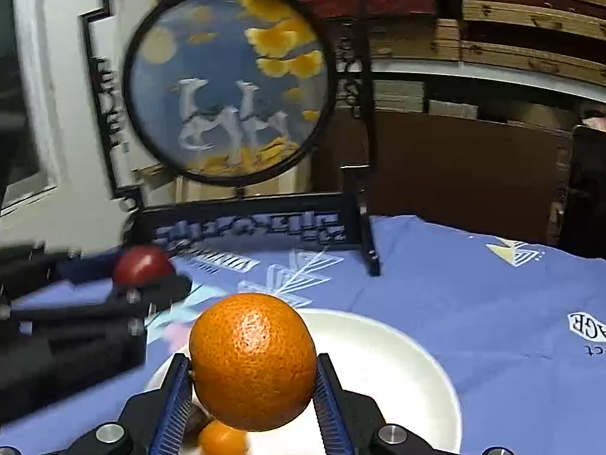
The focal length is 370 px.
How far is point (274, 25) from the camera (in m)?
0.418
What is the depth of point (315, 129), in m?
0.478
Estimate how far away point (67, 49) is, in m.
1.107
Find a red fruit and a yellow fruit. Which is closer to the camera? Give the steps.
Red fruit: at (141, 263), depth ≈ 20.2 cm
Yellow fruit: at (251, 347), depth ≈ 11.2 cm
Compare the depths: 11.2 < 20.2
Closer: yellow fruit
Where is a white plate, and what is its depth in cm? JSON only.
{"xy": [376, 361], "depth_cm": 32.9}
